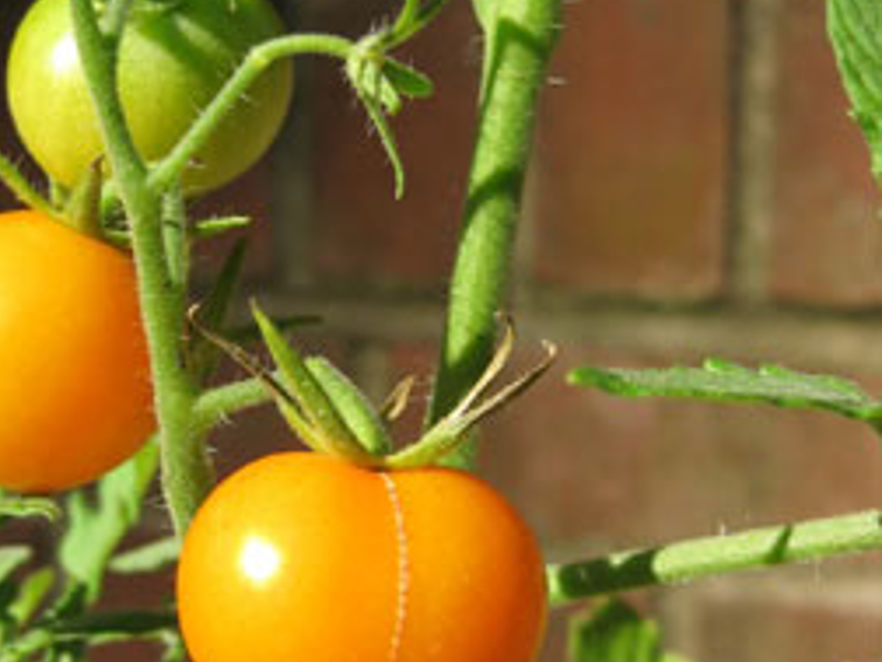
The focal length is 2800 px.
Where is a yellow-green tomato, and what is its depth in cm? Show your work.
Position in the image: (148, 82)
Edges: (8, 92), (292, 71)
Apparent span = sqrt((292 - 8)**2 + (92 - 71)**2) = 285 px
Real span ~ 2.5 cm
Distance = focal length * real span / apparent span = 2800 * 2.5 / 285 = 24.6 cm
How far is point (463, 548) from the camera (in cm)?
23.4
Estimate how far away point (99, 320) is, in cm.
25.3
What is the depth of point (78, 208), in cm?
25.6
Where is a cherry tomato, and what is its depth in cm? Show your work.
Position in the image: (362, 604)
Edges: (180, 583), (544, 625)
Apparent span = sqrt((544 - 180)**2 + (625 - 583)**2) = 366 px
Real span ~ 3.1 cm
Distance = focal length * real span / apparent span = 2800 * 3.1 / 366 = 23.7 cm
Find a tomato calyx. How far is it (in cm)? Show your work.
Position in the image: (355, 415)
Edges: (194, 327), (516, 397)
Apparent span = sqrt((516 - 194)**2 + (397 - 327)**2) = 330 px
Real span ~ 2.9 cm
Distance = focal length * real span / apparent span = 2800 * 2.9 / 330 = 24.6 cm
